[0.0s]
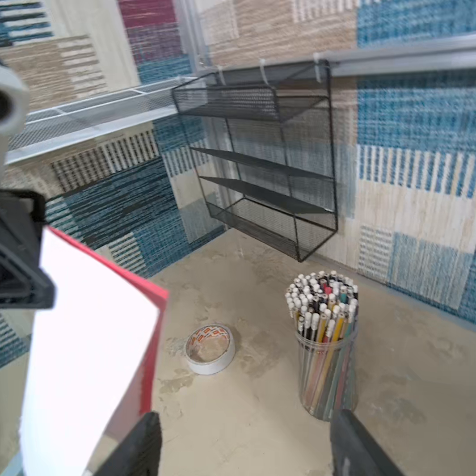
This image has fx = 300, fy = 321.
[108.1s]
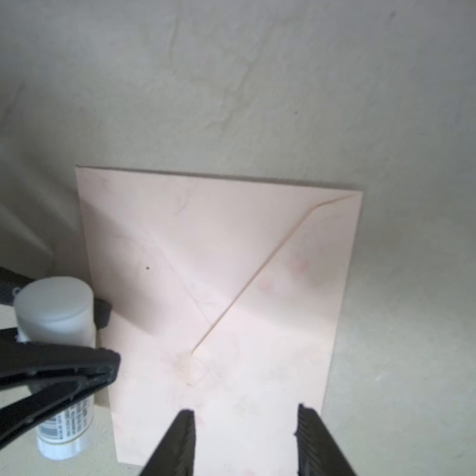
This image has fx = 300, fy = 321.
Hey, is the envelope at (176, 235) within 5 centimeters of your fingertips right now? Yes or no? no
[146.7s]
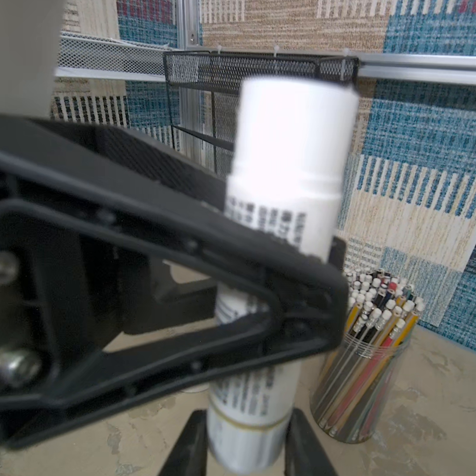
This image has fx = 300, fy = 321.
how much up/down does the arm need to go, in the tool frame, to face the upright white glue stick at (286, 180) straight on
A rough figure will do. 7 centimeters up
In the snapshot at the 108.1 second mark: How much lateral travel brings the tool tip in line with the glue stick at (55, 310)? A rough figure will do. 7 centimeters to the left
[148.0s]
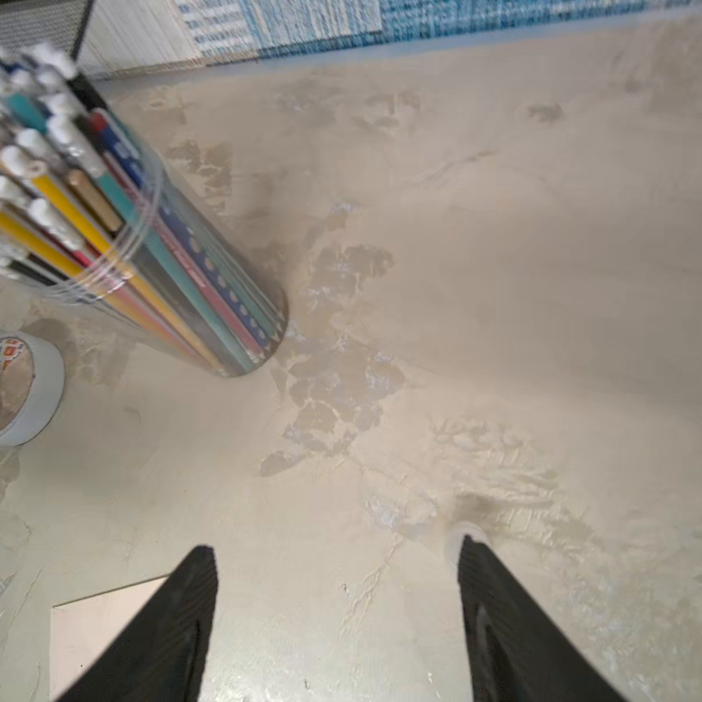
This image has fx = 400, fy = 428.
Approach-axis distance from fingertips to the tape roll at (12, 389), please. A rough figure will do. 24 centimeters
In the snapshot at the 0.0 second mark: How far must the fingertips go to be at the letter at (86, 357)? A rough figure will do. 10 centimeters
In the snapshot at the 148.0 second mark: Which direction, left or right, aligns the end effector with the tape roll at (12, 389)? left
